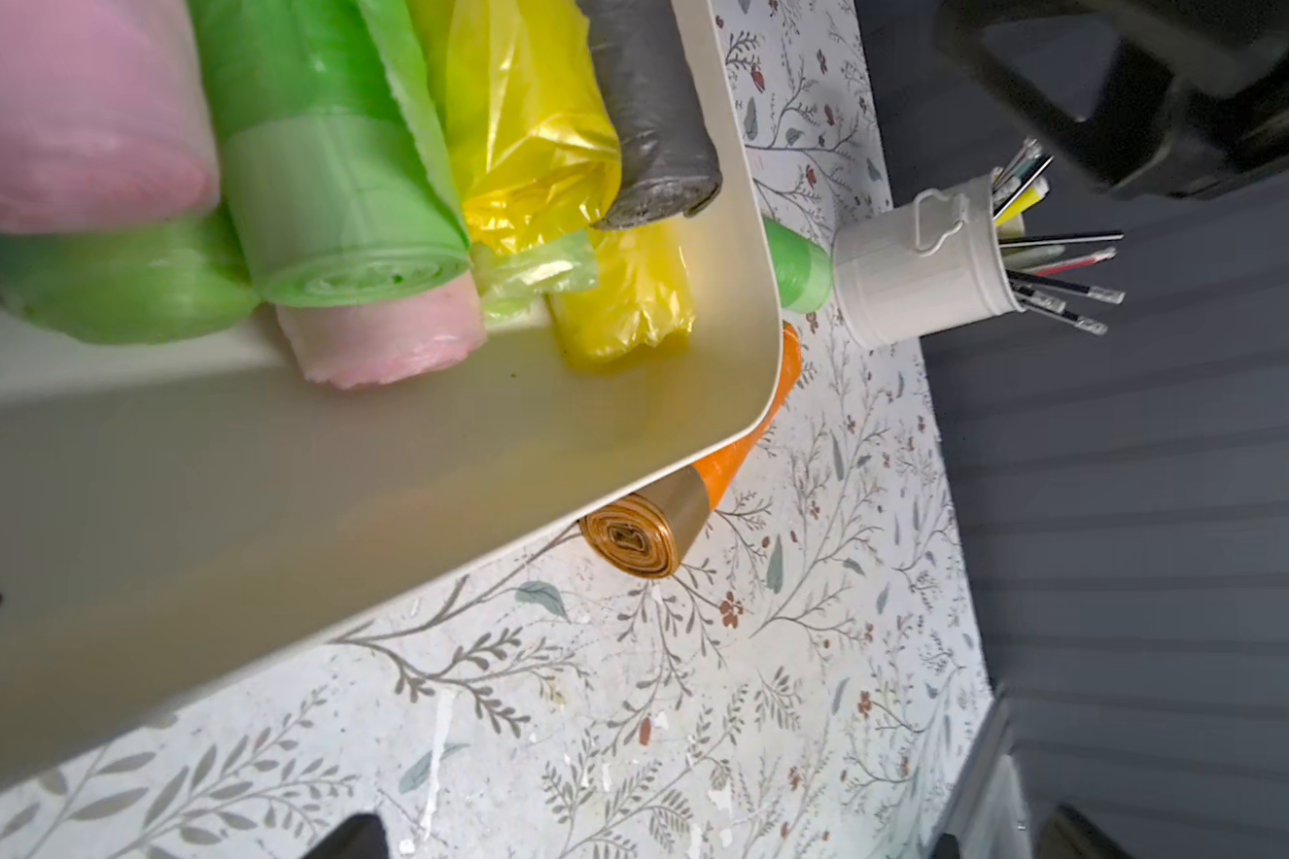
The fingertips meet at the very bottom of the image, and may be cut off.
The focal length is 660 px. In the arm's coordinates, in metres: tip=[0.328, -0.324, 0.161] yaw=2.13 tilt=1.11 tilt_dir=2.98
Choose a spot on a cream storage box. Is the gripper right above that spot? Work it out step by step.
Cream storage box: at (177, 515)
Where the gripper would land: (288, 761)
Gap right in the picture ≈ -0.035 m
Gap up in the picture ≈ 0.057 m
Picture right, in the arm's axes = (cos(yaw), sin(yaw)) = (cos(2.13), sin(2.13)) = (-0.531, 0.848)
Picture up, in the arm's axes = (-sin(yaw), cos(yaw)) = (-0.848, -0.531)
Move = gap right · picture right + gap up · picture up = -0.035 · (-0.531, 0.848) + 0.057 · (-0.848, -0.531) = (-0.030, -0.060) m
New position = tip + move = (0.328, -0.324) + (-0.030, -0.060) = (0.298, -0.384) m
Length of the move = √((-0.030)² + (-0.060)²) = 0.067 m
Lined up (within 0.02 m)? 0.067 ≥ 0.02, so no
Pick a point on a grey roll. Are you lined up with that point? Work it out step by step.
Grey roll: at (642, 72)
Where the gripper would land: (288, 761)
Gap right in the picture ≈ 0.032 m
Gap up in the picture ≈ 0.184 m
Picture right, in the arm's axes = (cos(yaw), sin(yaw)) = (cos(2.13), sin(2.13)) = (-0.531, 0.848)
Picture up, in the arm's axes = (-sin(yaw), cos(yaw)) = (-0.848, -0.531)
Move = gap right · picture right + gap up · picture up = 0.032 · (-0.531, 0.848) + 0.184 · (-0.848, -0.531) = (-0.173, -0.071) m
New position = tip + move = (0.328, -0.324) + (-0.173, -0.071) = (0.155, -0.395) m
Length of the move = √((-0.173)² + (-0.071)²) = 0.187 m
Lined up (within 0.02 m)? 0.187 ≥ 0.02, so no
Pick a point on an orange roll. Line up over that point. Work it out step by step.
Orange roll: at (661, 526)
Where the gripper would land: (288, 761)
Gap right in the picture ≈ 0.098 m
Gap up in the picture ≈ 0.070 m
Picture right, in the arm's axes = (cos(yaw), sin(yaw)) = (cos(2.13), sin(2.13)) = (-0.531, 0.848)
Picture up, in the arm's axes = (-sin(yaw), cos(yaw)) = (-0.848, -0.531)
Move = gap right · picture right + gap up · picture up = 0.098 · (-0.531, 0.848) + 0.070 · (-0.848, -0.531) = (-0.111, 0.046) m
New position = tip + move = (0.328, -0.324) + (-0.111, 0.046) = (0.217, -0.278) m
Length of the move = √((-0.111)² + 0.046²) = 0.120 m
Lined up to begin with (within 0.02 m)? 0.120 ≥ 0.02, so no
